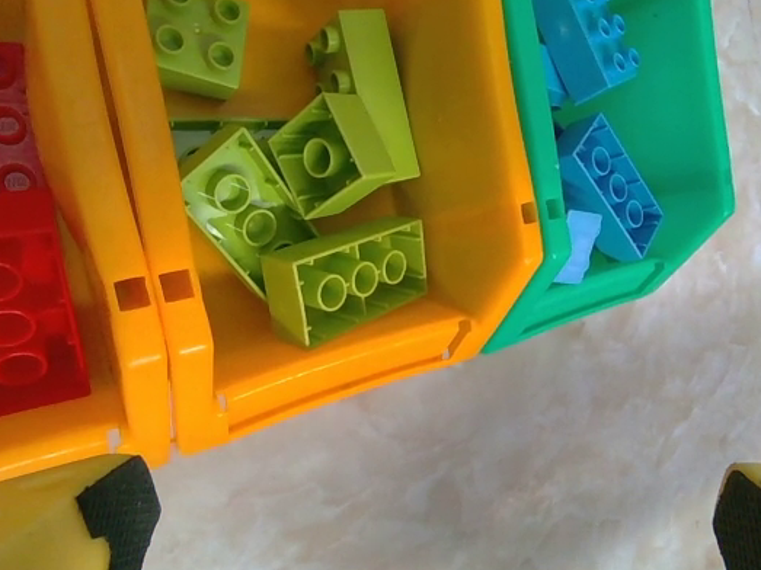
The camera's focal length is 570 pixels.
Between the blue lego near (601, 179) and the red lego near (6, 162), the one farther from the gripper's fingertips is the blue lego.
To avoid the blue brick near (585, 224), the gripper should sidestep left.
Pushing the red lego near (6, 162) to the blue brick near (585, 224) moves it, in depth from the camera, farther
